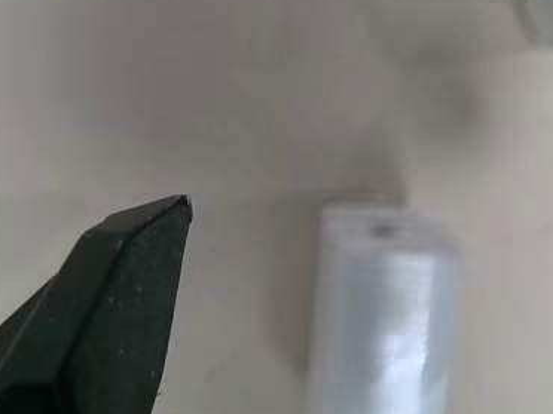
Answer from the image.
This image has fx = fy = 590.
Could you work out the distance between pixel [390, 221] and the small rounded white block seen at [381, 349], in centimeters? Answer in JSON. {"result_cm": 2.5}
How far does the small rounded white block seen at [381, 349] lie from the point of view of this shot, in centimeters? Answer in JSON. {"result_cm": 10.6}
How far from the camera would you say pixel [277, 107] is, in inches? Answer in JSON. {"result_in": 4.9}
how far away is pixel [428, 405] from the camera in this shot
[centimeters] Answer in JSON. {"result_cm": 11.2}
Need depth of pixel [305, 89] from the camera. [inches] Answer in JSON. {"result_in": 4.8}
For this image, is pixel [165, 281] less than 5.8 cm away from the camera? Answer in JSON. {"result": false}
